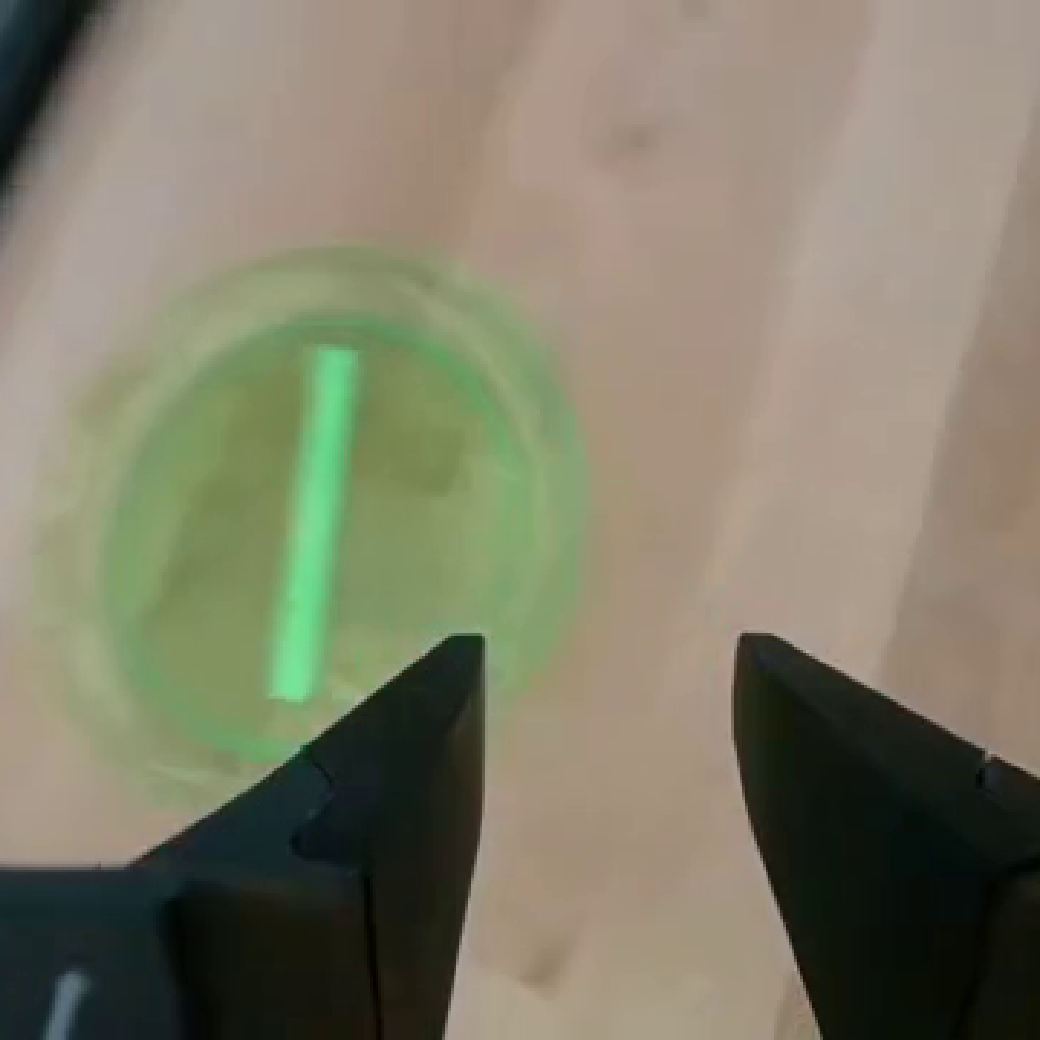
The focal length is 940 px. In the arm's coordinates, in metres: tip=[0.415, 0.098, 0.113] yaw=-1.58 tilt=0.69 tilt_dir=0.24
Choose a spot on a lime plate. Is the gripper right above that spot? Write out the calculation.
Lime plate: at (423, 521)
Where the gripper would land: (672, 765)
Offset right in the picture ≈ -0.063 m
Offset up in the picture ≈ 0.064 m
Picture right, in the arm's axes = (cos(yaw), sin(yaw)) = (cos(-1.58), sin(-1.58)) = (-0.009, -1.000)
Picture up, in the arm's axes = (-sin(yaw), cos(yaw)) = (1.000, -0.009)
Move = offset right · picture right + offset up · picture up = -0.063 · (-0.009, -1.000) + 0.064 · (1.000, -0.009) = (0.065, 0.062) m
Goal = tip + move = (0.415, 0.098) + (0.065, 0.062) = (0.480, 0.160) m
Length of the move = √(0.065² + 0.062²) = 0.090 m
Lined up (within 0.02 m)? 0.090 ≥ 0.02, so no
